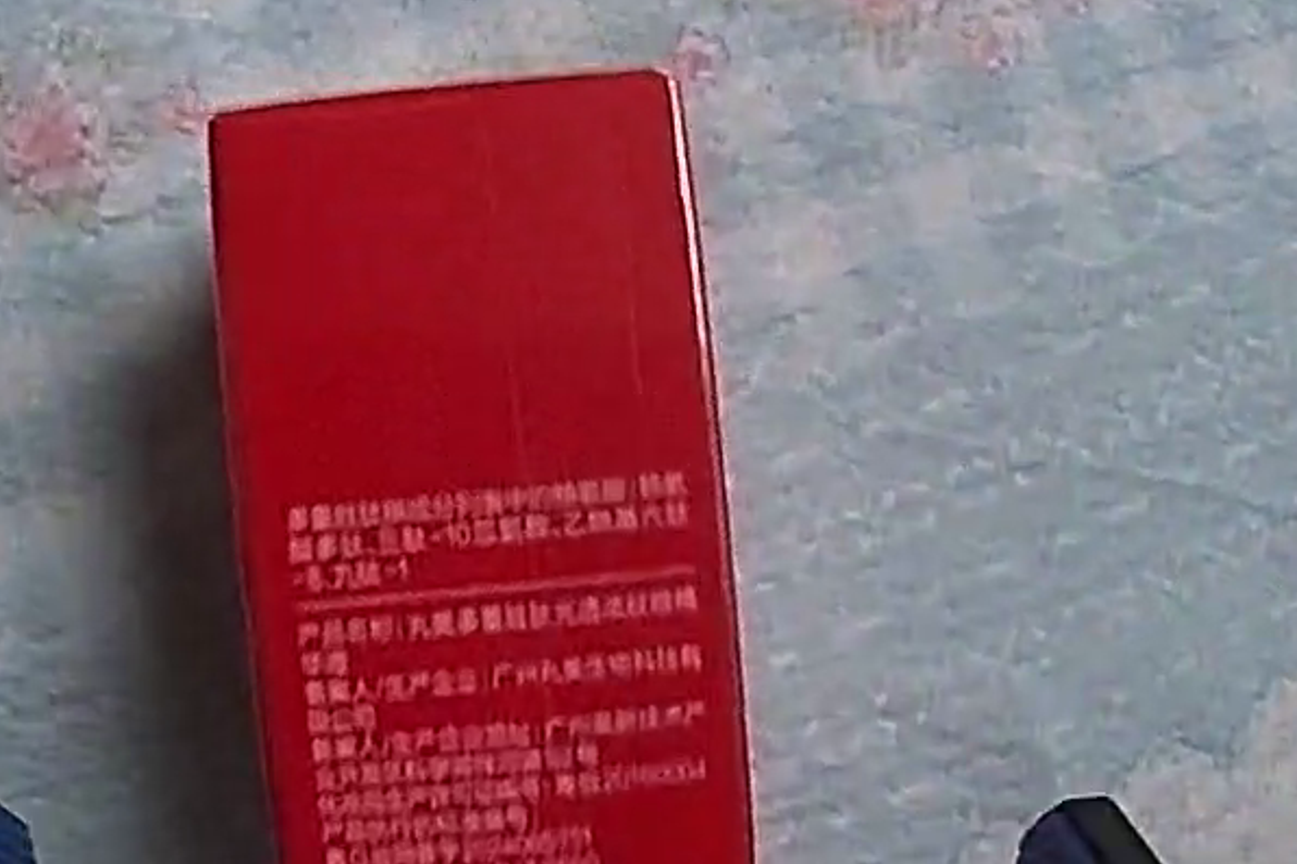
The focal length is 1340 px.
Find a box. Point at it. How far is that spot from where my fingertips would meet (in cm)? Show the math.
Where the fingertips would meet: pixel (531, 820), depth ≈ 12.9 cm
Box: pixel (471, 395), depth ≈ 10.1 cm
Ahead = object depth - fingertip depth = 10.1 - 12.9 = -2.8 cm
Right of the fingertips ≈ -0.5 cm
Down from the fingertips ≈ -4.1 cm
Straight-line distance = √(ahead² + right² + down²) = √((-2.8)² + (-0.5)² + (-4.1)²) = 5.0 cm
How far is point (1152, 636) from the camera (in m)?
0.142
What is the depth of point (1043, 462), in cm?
14.2
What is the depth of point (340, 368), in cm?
10.1
